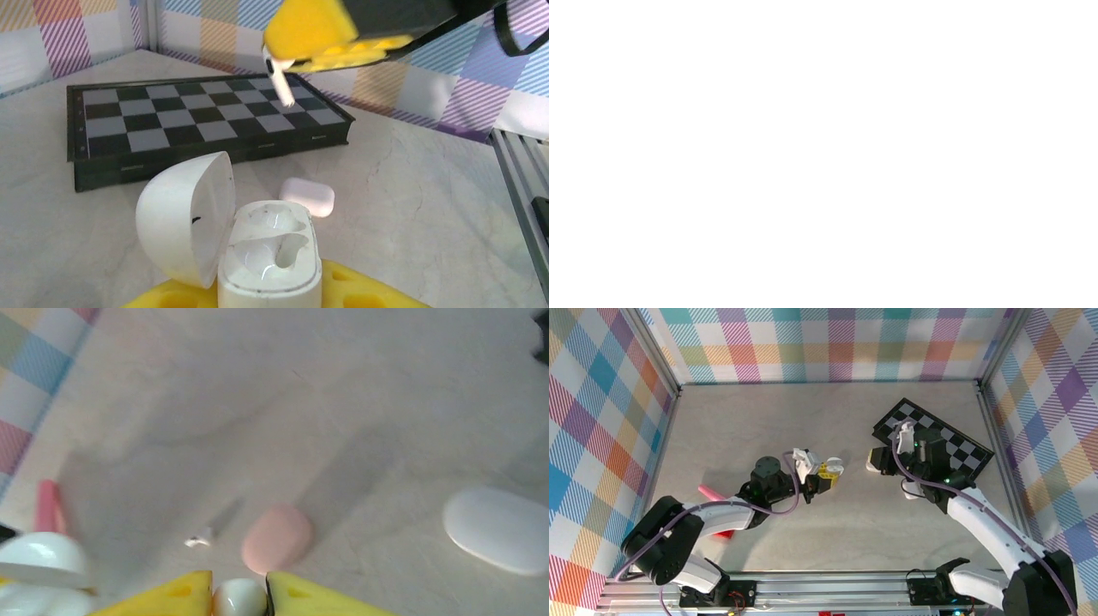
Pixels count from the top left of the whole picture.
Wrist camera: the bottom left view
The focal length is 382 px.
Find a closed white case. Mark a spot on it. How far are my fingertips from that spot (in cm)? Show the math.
Where the fingertips would meet: pixel (240, 591), depth ≈ 9.3 cm
Closed white case: pixel (500, 528), depth ≈ 21.2 cm
Ahead = object depth − fingertip depth = 21.2 − 9.3 = 11.9 cm
Right of the fingertips ≈ 14.9 cm
Down from the fingertips ≈ 1.0 cm
Distance = √(ahead² + right² + down²) = √(11.9² + 14.9² + 1.0²) = 19.1 cm
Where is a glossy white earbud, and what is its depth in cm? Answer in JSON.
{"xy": [239, 613], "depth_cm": 8.1}
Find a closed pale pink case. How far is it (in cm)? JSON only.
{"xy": [276, 540], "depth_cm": 29.3}
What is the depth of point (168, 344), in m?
0.555
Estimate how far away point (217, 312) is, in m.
0.516
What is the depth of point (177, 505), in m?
0.405
